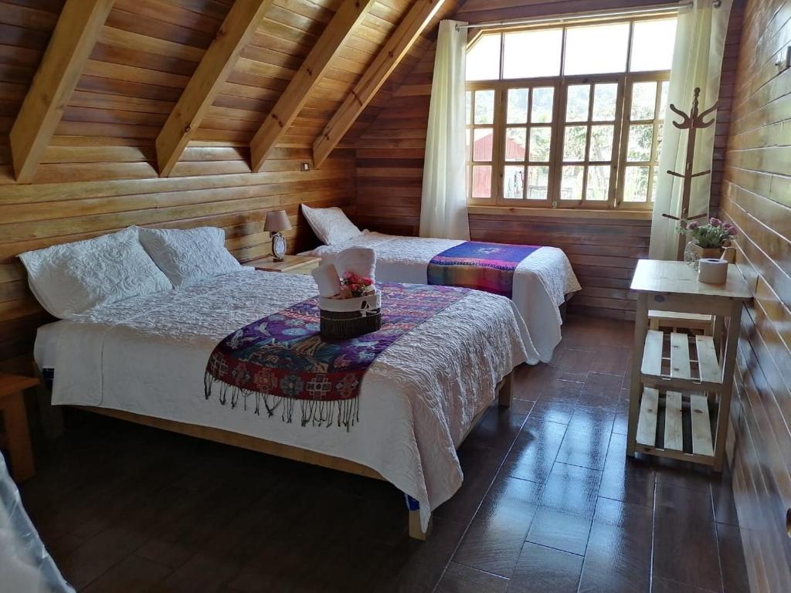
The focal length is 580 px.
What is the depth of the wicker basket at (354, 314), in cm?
236.3
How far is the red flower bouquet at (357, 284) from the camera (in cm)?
241.8
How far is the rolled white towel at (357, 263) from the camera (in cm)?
256.1
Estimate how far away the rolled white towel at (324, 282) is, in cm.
239.1
